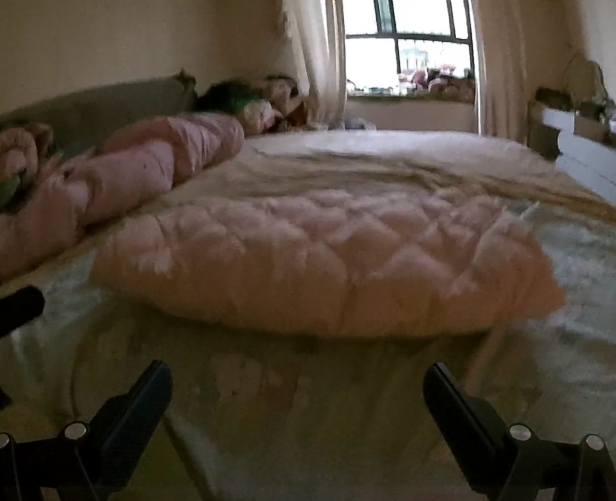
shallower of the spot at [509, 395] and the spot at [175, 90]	The spot at [509, 395].
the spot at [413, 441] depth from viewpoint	19.8 cm.
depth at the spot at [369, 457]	19.2 cm.
